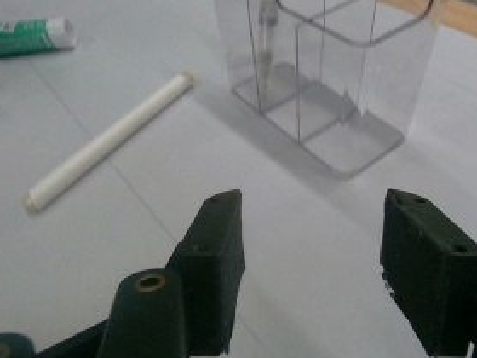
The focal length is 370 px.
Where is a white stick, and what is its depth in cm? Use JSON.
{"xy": [58, 179], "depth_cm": 22.1}
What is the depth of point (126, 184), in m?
0.228
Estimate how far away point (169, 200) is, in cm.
21.9
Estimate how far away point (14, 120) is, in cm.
27.5
